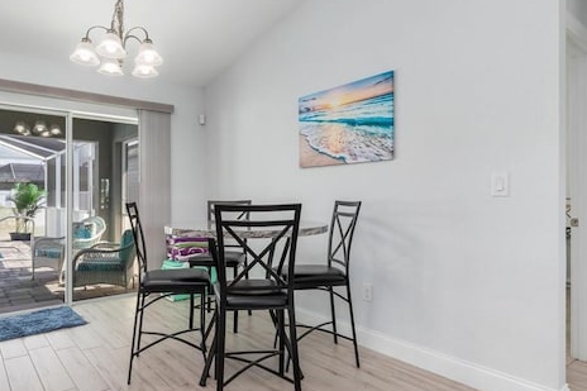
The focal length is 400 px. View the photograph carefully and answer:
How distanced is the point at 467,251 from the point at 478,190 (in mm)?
365

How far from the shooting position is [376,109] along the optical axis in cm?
291

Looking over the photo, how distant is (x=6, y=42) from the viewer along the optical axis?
3248mm

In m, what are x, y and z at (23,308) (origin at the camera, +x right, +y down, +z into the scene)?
(-2.59, 1.08, 3.54)

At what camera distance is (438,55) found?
2600mm

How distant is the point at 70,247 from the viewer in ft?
12.6

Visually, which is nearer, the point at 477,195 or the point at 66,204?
the point at 477,195

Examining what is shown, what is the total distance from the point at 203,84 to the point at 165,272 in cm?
293

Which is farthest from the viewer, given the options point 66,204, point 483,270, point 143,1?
point 66,204

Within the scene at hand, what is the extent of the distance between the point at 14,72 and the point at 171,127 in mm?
1635

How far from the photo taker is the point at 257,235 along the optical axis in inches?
82.9

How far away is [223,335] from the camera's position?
1.96 metres

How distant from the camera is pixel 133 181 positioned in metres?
4.43

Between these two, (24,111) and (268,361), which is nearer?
(268,361)

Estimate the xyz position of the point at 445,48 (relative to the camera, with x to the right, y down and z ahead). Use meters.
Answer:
(0.93, -0.91, 2.56)

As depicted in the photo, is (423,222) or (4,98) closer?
(423,222)

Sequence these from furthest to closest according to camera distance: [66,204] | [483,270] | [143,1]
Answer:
[66,204], [143,1], [483,270]

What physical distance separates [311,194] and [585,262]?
193 cm

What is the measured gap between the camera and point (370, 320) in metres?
2.96

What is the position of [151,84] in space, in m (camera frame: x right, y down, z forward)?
(-1.64, -1.28, 4.36)

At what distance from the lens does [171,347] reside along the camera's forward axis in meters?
2.80

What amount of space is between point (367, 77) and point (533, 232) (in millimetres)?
1483

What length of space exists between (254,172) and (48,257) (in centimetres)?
231
